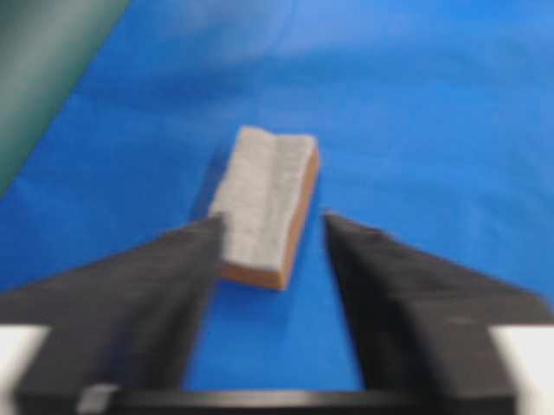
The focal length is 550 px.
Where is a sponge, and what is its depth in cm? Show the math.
Position in the image: (264, 192)
Opposite edges: (215, 193), (305, 217)
Size in pixels = sqrt((305 - 215)^2 + (217 - 193)^2) = 93 px
Real size ≈ 5.8 cm
Distance = focal length * real size / size in pixels = 550 * 5.8 / 93 = 34.3 cm
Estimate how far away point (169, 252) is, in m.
0.116
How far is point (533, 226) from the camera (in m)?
0.347
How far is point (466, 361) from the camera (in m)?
0.065
